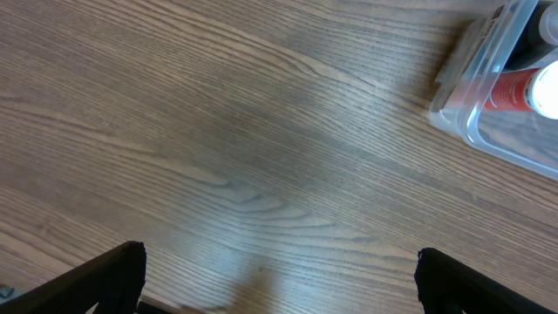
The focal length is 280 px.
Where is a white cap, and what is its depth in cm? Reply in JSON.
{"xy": [543, 85], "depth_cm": 16.1}
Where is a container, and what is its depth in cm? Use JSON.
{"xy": [514, 135], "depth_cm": 29.7}
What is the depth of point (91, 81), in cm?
32.2
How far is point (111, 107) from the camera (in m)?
0.326
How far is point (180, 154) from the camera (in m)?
0.331
